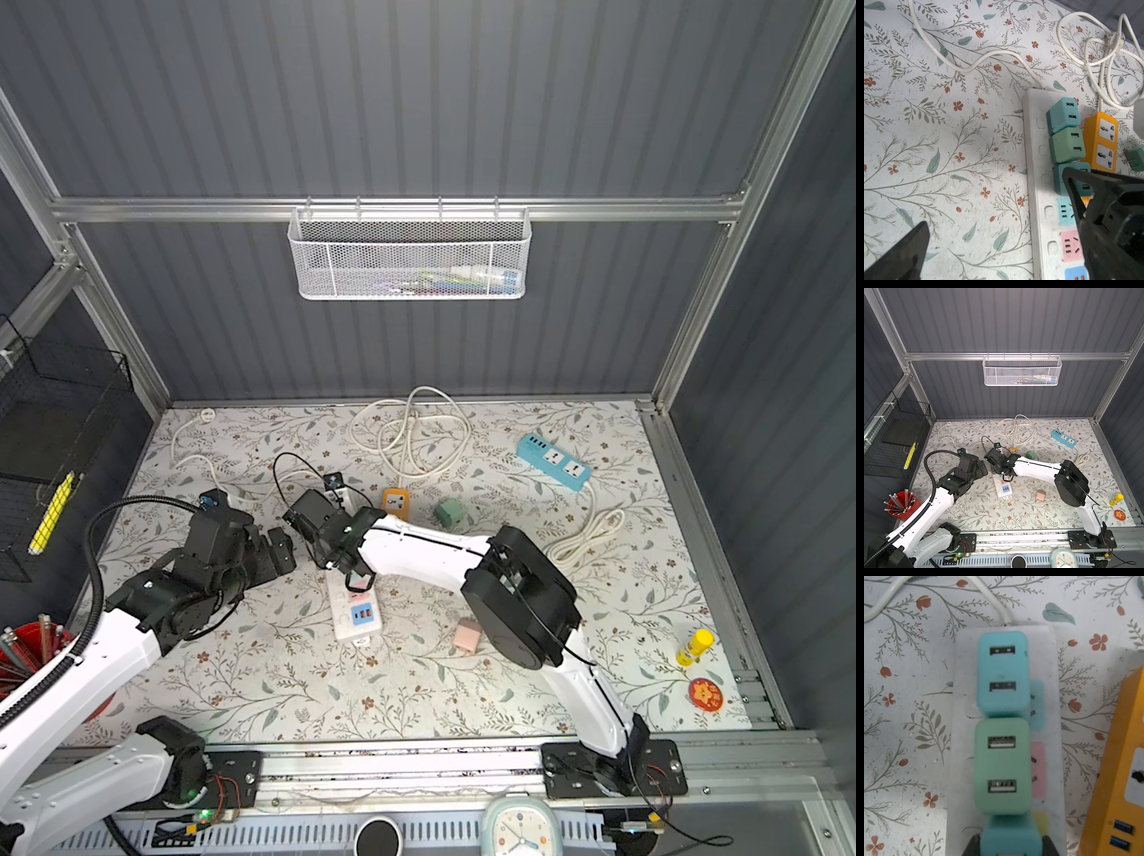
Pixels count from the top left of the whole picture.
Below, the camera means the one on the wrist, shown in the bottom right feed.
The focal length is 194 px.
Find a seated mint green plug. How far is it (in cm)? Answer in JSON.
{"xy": [1001, 765], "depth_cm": 8.6}
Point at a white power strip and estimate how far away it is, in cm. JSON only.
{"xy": [959, 717], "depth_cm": 13.8}
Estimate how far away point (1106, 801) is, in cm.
12.8
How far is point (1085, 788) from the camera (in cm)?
15.5
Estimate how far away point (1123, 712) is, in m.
0.145
